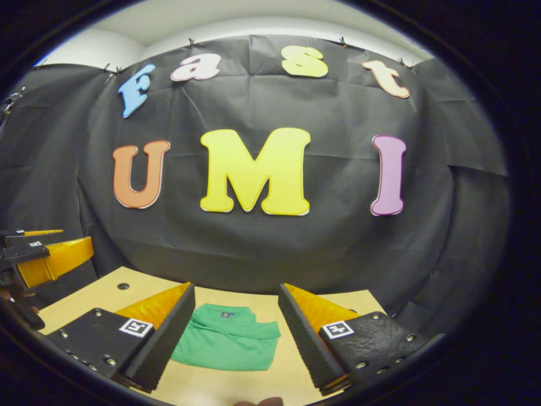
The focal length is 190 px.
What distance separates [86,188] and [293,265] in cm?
102.7

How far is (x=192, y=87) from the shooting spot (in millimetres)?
551

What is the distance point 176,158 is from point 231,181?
0.232m

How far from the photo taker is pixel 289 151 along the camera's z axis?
21.69 inches

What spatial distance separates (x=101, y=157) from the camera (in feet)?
1.788

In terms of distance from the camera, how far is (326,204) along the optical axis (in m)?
0.550

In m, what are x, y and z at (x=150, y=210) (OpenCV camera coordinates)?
(-0.439, 0.030, 0.564)

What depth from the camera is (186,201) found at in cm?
56.7

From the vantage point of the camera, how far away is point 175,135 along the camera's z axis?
562mm

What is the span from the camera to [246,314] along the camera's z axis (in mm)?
468

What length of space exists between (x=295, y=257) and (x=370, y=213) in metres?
0.303

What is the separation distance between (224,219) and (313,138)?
419mm

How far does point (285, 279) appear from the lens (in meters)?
0.590

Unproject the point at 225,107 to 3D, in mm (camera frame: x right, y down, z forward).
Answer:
(-145, -392, 558)

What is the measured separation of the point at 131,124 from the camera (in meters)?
0.554

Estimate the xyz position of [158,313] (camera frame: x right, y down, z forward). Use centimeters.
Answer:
(-6.4, 7.7, 7.4)

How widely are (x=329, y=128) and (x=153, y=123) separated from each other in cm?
67.9

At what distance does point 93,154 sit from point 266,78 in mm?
915
